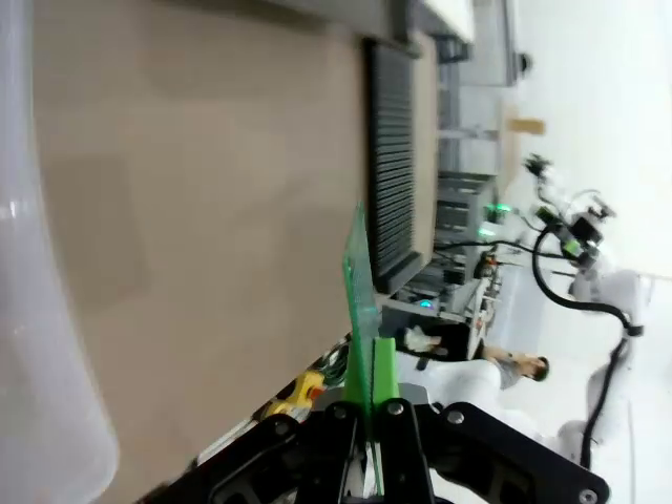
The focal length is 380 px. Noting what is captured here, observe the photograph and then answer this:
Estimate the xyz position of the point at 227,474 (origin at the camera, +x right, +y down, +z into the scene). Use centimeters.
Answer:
(-2.7, 5.4, 8.2)

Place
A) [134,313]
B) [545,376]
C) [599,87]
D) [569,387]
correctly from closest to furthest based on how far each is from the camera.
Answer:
[134,313], [545,376], [599,87], [569,387]

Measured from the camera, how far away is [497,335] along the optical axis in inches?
94.38

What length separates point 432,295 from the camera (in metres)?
2.984

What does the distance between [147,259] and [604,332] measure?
164.42 inches

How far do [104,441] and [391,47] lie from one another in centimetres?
68.2

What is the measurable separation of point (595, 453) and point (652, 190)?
369.4cm

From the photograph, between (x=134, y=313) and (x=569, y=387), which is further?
(x=569, y=387)

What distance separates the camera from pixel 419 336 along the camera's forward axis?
3074 millimetres

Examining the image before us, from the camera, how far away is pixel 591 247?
25.01 inches

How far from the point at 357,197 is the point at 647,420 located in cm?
451.0

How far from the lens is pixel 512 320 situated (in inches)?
93.75

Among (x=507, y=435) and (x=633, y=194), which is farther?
(x=633, y=194)

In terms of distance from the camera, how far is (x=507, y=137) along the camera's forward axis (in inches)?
86.92

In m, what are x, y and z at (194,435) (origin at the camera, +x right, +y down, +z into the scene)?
(-0.166, 0.209, 0.395)

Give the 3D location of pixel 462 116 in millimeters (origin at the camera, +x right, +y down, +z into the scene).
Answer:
(1316, -1471, 3632)

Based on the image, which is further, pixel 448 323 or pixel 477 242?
pixel 448 323

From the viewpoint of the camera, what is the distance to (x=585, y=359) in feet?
11.038

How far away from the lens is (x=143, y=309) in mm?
321

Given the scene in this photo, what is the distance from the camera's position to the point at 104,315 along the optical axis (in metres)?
0.285

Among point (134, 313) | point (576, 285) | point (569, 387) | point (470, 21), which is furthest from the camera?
point (569, 387)

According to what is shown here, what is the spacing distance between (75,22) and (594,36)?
4.284 m

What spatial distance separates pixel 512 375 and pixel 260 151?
3066mm
